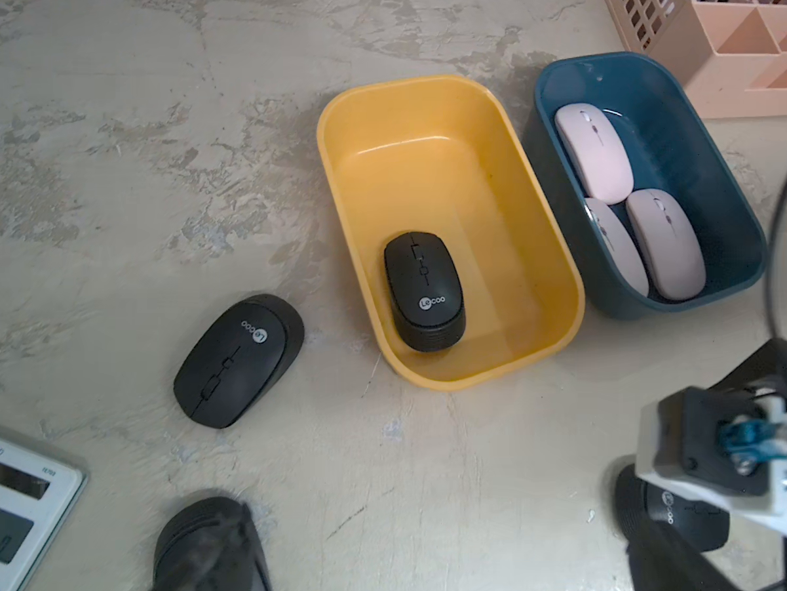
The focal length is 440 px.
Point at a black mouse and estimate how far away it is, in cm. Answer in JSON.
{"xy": [246, 351], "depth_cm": 30.7}
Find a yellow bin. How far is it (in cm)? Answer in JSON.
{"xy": [426, 163], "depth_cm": 42.0}
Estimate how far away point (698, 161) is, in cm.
43.3
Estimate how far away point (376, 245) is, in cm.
37.9
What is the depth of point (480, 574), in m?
0.31
